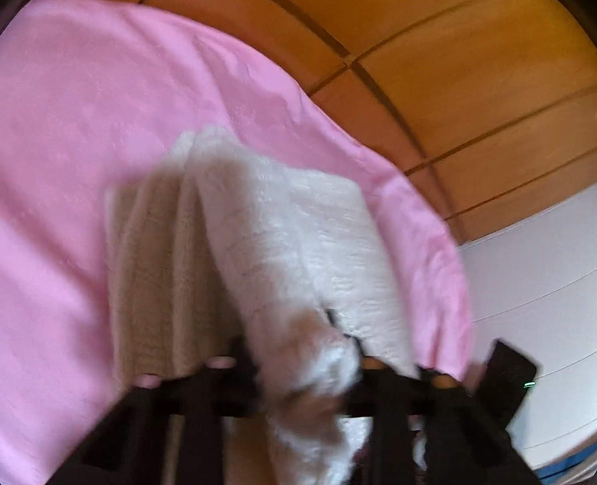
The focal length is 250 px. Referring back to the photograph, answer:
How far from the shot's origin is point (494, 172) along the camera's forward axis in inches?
22.26

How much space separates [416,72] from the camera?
349mm

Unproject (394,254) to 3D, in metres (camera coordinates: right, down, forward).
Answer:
(0.173, 0.020, 0.420)

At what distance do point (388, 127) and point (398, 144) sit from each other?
0.202 feet

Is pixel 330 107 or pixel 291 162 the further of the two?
pixel 330 107

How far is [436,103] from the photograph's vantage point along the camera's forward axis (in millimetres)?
406

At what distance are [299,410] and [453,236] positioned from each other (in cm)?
108.7

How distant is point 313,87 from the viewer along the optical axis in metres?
0.40

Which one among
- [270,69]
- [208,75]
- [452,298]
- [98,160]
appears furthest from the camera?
[452,298]

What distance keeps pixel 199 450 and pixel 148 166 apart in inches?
6.86

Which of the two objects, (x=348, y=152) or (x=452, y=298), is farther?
(x=452, y=298)

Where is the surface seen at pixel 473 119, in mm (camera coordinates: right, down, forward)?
(415, -299, 423)

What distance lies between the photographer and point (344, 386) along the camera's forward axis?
7.3 centimetres

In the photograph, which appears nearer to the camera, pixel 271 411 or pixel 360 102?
pixel 271 411

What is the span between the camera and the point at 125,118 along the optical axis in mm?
144

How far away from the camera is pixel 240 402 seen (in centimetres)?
6.5

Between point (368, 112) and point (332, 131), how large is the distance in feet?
0.33

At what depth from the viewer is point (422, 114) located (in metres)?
0.44

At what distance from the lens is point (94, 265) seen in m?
0.10

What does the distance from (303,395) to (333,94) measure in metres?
0.49

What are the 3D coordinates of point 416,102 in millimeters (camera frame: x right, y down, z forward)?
(247, -296, 414)

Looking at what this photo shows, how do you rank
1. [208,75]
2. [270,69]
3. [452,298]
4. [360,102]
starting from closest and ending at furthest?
[208,75] < [270,69] < [360,102] < [452,298]

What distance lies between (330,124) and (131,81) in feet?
1.19
